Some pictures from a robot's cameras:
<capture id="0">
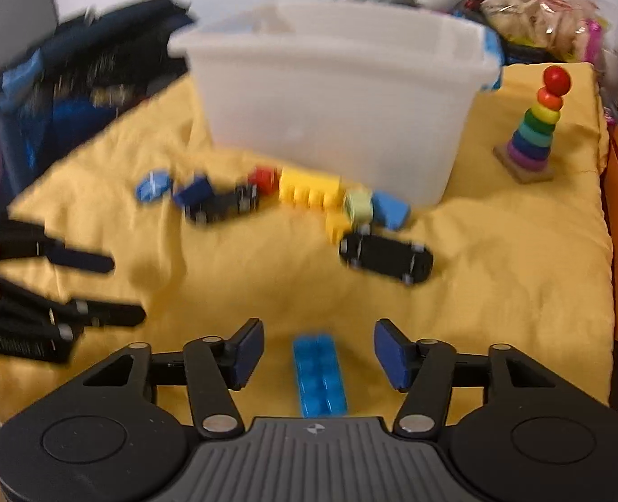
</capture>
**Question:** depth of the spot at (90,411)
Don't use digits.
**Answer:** five centimetres

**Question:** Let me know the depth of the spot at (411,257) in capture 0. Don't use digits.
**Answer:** twenty-one centimetres

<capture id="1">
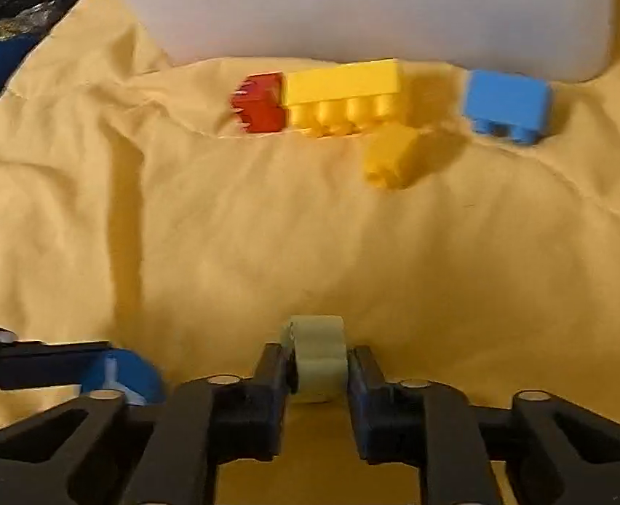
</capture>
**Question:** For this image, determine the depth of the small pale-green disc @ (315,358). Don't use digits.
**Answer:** fourteen centimetres

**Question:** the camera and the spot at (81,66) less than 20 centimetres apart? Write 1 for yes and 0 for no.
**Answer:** 0

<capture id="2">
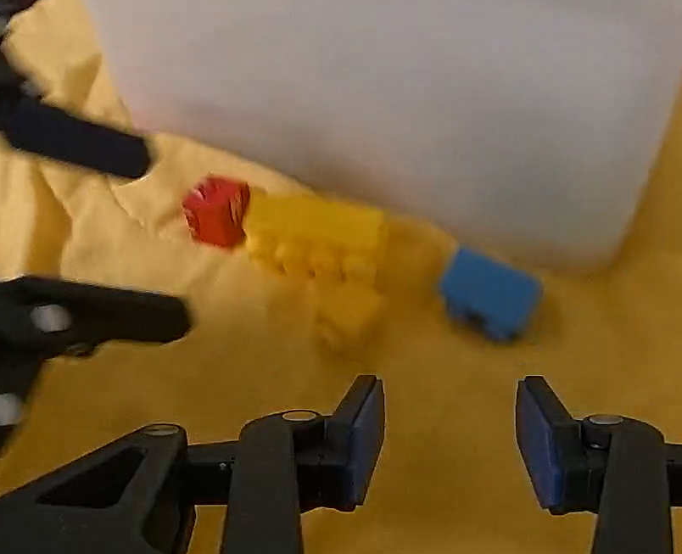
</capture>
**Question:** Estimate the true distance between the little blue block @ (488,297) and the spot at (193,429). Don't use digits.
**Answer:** ten centimetres

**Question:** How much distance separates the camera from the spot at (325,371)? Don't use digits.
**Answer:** twenty centimetres

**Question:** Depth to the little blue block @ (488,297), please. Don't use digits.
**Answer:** nineteen centimetres

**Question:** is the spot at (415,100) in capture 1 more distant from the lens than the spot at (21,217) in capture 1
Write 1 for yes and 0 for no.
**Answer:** 0

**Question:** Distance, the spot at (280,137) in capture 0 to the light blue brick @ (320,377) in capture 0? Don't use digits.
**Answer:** twenty centimetres

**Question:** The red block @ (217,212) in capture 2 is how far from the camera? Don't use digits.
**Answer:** twenty-three centimetres

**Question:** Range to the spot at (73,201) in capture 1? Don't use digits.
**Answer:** twenty-six centimetres

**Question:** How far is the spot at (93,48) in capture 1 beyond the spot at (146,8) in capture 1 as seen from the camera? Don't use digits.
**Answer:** ten centimetres

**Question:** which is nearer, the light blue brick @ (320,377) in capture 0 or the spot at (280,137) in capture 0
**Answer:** the light blue brick @ (320,377) in capture 0

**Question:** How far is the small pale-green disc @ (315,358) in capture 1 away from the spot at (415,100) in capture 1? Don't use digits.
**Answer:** twelve centimetres

